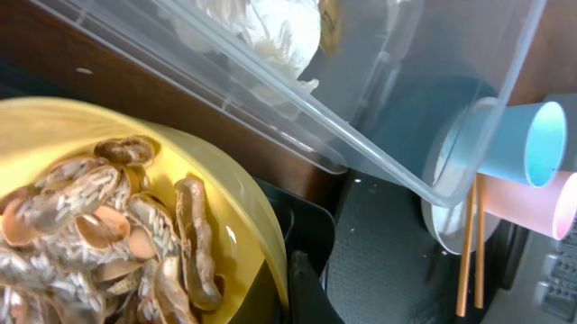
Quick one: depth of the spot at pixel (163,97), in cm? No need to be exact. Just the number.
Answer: 17
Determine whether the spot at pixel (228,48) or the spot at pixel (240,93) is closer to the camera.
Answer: spot at pixel (228,48)
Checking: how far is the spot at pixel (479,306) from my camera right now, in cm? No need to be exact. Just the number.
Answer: 36
